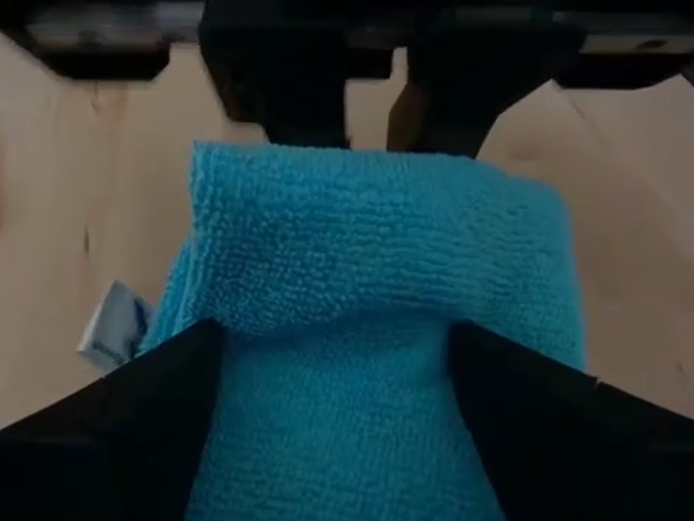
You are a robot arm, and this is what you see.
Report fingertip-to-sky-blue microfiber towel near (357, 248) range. 1 inch
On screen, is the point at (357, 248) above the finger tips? yes
